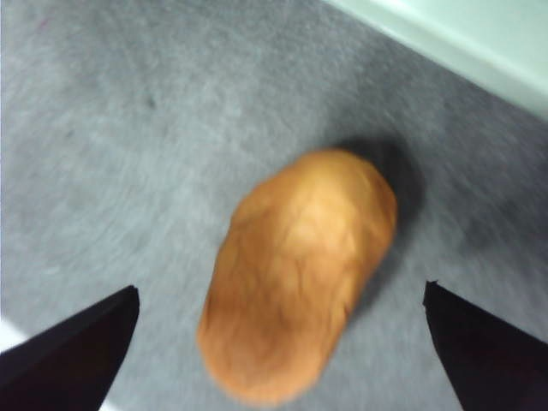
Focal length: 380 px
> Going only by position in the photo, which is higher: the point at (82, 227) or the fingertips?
The point at (82, 227).
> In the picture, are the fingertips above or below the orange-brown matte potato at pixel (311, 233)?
Below.
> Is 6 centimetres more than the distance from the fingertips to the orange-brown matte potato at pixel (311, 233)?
Yep.
